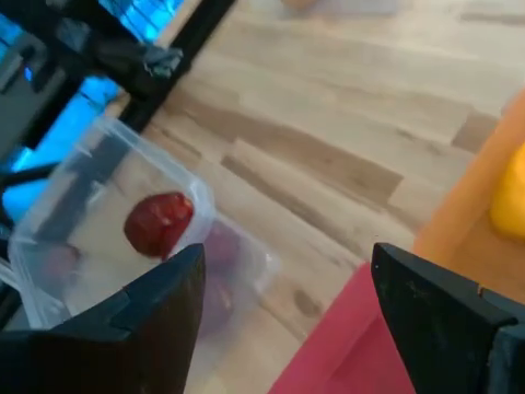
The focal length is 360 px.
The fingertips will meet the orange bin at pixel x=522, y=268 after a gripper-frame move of 180 millimeters right, 84 millimeters down and 129 millimeters forward.
